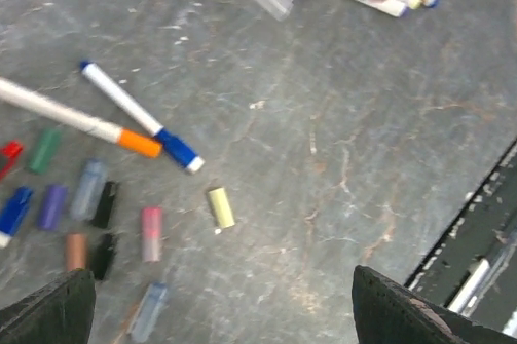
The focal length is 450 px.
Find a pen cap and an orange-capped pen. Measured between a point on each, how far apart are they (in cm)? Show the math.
Pen cap: at (151, 214), depth ≈ 32.3 cm
Orange-capped pen: at (3, 88), depth ≈ 29.2 cm
Difference across the image ≈ 12.4 cm
Depth difference = 32.3 - 29.2 = 3.1 cm
Straight-line distance = sqrt(difference across the image^2 + depth difference^2) = sqrt(12.4^2 + 3.1^2) = 12.8 cm
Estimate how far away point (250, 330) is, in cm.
35.3
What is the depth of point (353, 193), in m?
0.39
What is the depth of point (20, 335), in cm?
9.5
